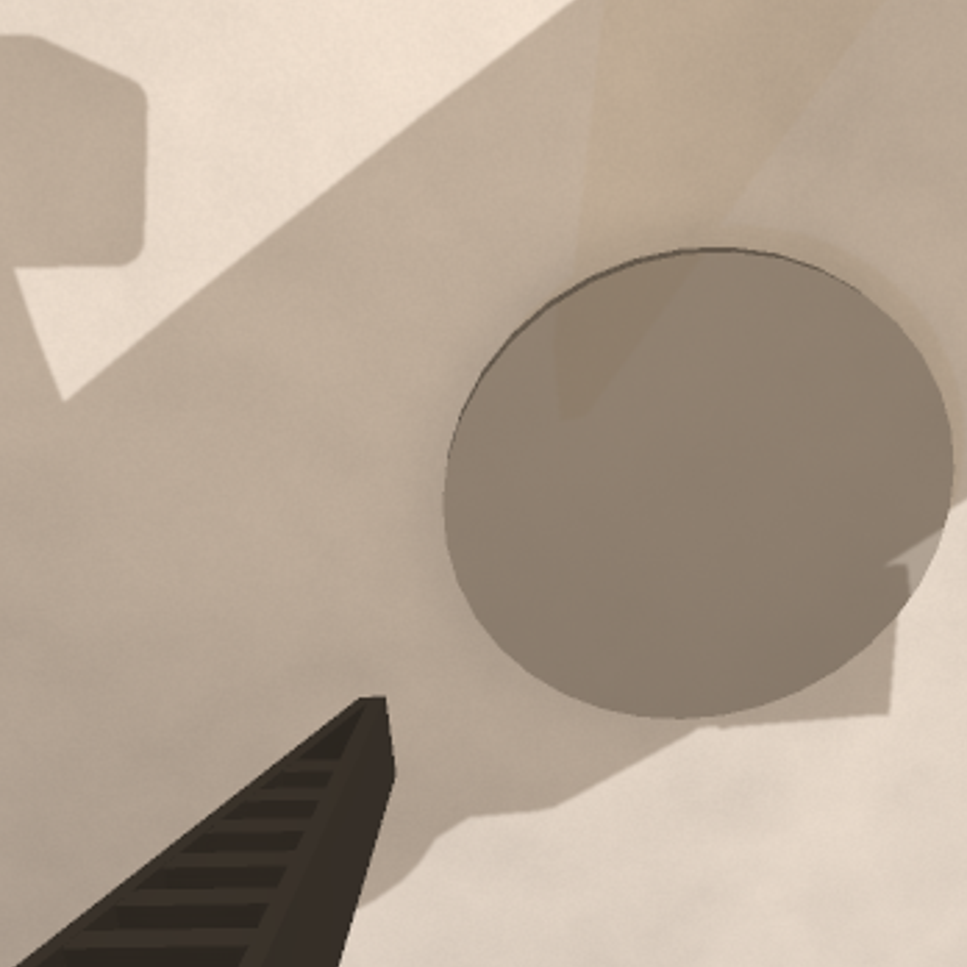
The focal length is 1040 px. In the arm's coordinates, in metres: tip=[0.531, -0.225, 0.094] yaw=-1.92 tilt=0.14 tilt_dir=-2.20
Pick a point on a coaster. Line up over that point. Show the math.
Coaster: at (698, 482)
Going straight down, the gripper lands at: (695, 555)
Error right in the picture ≈ 0.002 m
Error up in the picture ≈ 0.016 m
Picture right, in the arm's axes = (cos(yaw), sin(yaw)) = (cos(-1.92), sin(-1.92)) = (-0.342, -0.940)
Picture up, in the arm's axes = (-sin(yaw), cos(yaw)) = (0.940, -0.342)
Move = error right × picture right + error up × picture up = 0.002 × (-0.342, -0.940) + 0.016 × (0.940, -0.342) = (0.014, -0.007) m
New position = tip + move = (0.531, -0.225) + (0.014, -0.007) = (0.545, -0.232) m
Length of the move = √(0.014² + (-0.007)²) = 0.016 m
Lined up before moving (within 0.02 m)? 0.016 < 0.02, so yes
